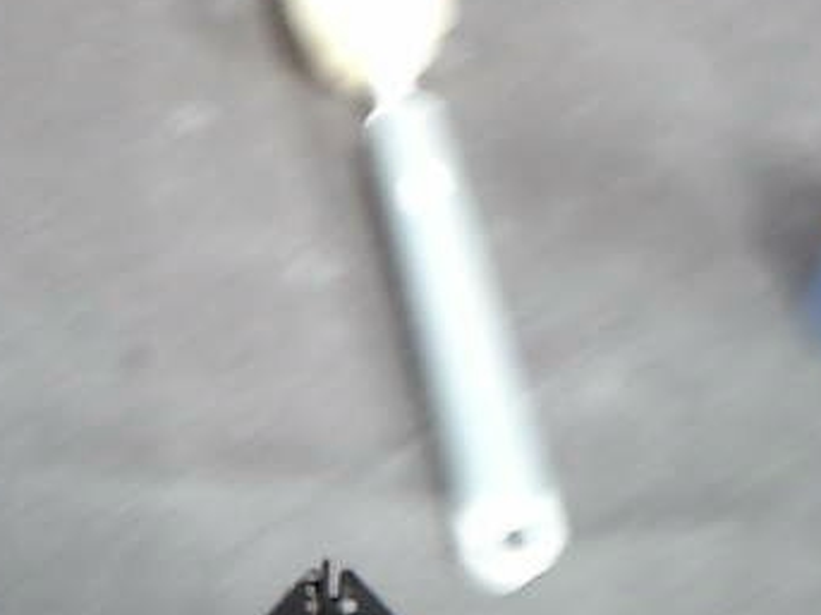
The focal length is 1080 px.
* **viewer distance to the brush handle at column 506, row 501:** 0.25 m
